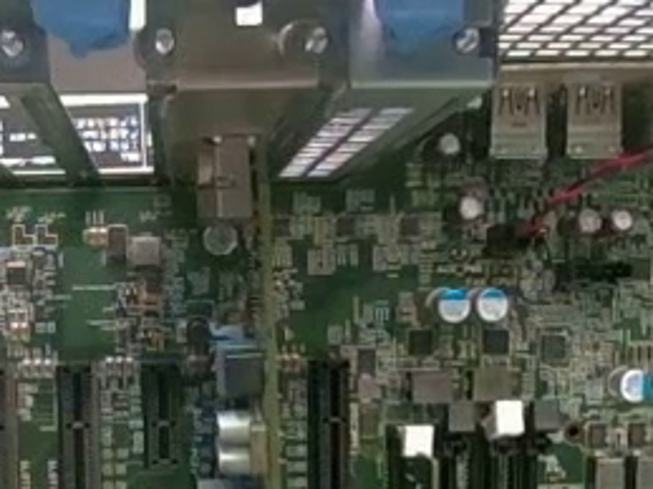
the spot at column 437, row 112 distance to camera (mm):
159
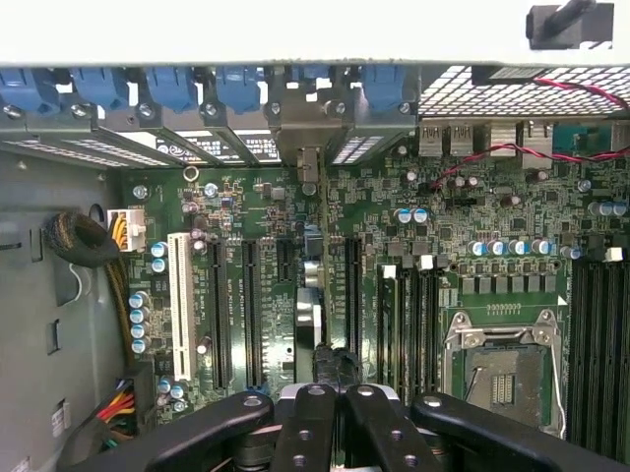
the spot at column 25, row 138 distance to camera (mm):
130
